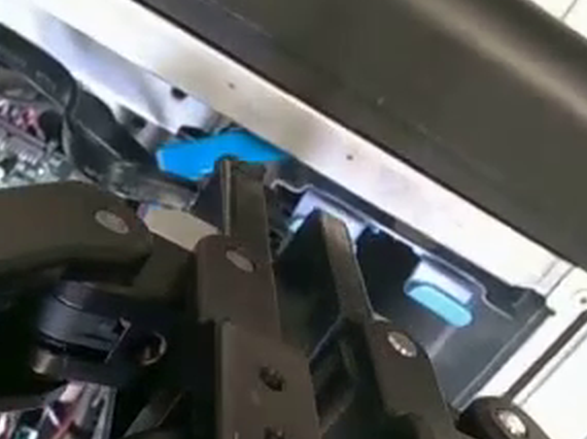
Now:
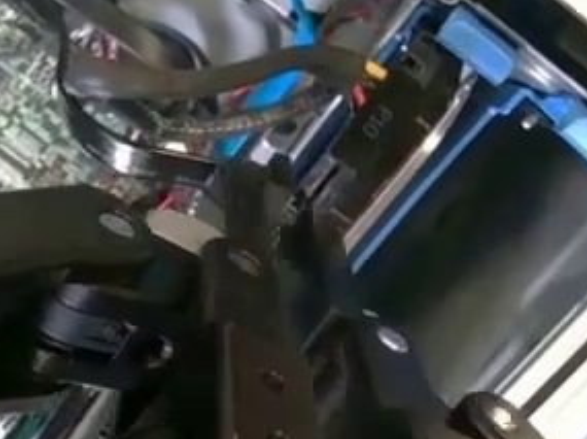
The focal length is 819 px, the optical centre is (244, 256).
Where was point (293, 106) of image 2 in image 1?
hidden
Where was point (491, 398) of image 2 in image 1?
on the gripper
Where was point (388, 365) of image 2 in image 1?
on the gripper
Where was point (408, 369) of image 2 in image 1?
on the gripper
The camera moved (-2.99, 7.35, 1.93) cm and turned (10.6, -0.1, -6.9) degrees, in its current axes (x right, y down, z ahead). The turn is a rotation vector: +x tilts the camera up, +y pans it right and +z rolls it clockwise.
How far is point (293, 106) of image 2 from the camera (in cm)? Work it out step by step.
In image 1: hidden, so can't triangulate
Depth: about 19.3 cm
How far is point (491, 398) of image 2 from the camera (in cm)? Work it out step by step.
In image 1: it moves with the camera, so can't triangulate
Depth: about 12.4 cm
